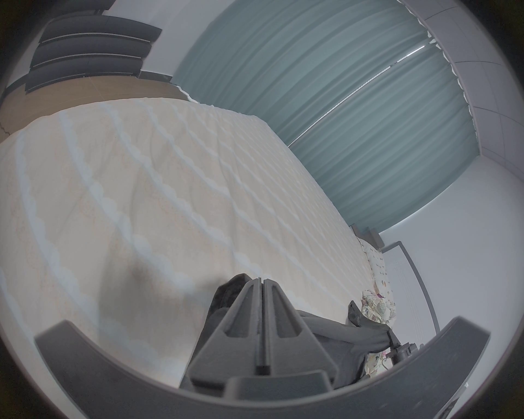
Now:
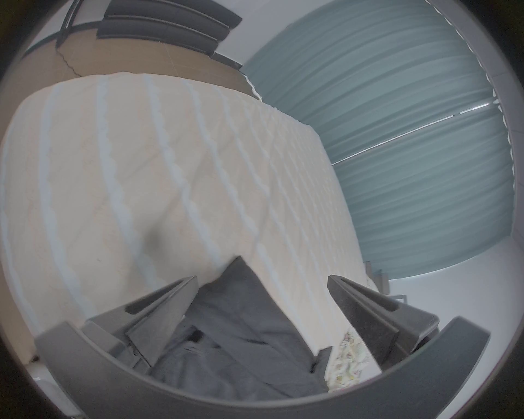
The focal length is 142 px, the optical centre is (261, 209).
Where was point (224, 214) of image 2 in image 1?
[181, 236]
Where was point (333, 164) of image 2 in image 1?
[289, 146]
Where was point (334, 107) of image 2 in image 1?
[272, 91]
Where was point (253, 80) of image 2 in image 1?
[186, 87]
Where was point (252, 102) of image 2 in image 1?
[183, 105]
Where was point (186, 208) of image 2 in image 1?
[132, 245]
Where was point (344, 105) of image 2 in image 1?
[282, 87]
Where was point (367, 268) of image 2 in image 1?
[354, 230]
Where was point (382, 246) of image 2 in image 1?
[360, 205]
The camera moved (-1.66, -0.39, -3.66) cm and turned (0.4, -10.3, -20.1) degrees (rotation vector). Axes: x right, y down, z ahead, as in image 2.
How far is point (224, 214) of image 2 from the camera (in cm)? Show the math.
Match in image 1: (181, 236)
Lens distortion: too large to triangulate
Estimated depth ≈ 20.4 cm
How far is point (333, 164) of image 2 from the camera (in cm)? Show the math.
Match in image 1: (289, 146)
Lens distortion: too large to triangulate
Estimated depth ≈ 134.7 cm
